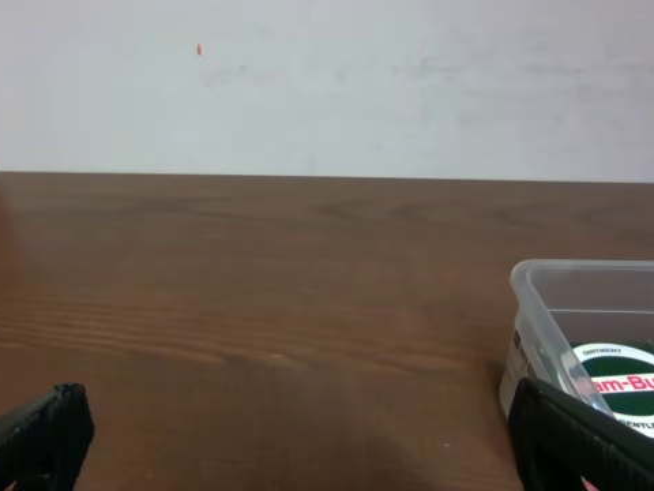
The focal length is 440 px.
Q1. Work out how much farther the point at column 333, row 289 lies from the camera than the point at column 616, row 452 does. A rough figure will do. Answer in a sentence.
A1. The gap is 34 cm.

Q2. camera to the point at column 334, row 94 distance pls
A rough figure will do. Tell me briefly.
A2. Maybe 56 cm.

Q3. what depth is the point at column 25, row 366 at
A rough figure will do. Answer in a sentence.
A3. The camera is 32 cm from the point at column 25, row 366.

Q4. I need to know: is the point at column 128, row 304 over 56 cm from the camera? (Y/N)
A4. N

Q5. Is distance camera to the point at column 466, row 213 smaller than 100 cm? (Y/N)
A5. Y

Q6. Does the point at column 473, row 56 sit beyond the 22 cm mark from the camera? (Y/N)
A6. Y

